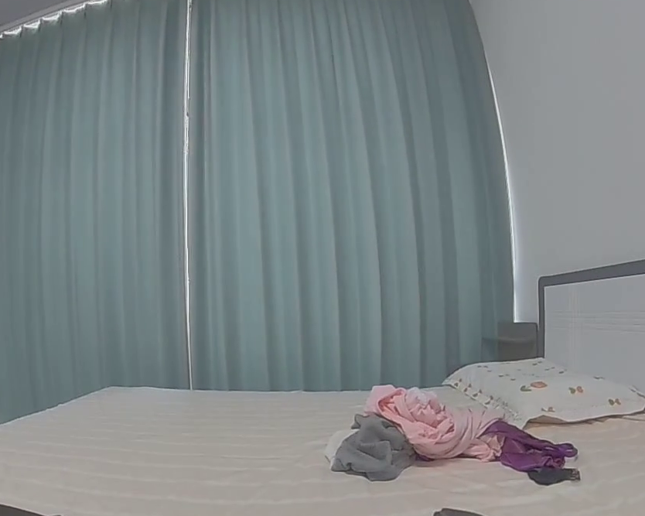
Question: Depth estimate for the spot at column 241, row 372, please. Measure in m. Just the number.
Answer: 1.95

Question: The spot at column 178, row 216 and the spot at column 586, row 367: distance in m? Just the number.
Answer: 1.96

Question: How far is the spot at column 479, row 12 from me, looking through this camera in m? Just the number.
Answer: 2.16

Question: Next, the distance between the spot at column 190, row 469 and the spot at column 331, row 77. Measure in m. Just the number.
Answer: 2.06

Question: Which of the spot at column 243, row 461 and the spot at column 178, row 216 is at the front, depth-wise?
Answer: spot at column 243, row 461

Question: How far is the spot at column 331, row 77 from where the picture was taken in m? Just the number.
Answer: 2.17

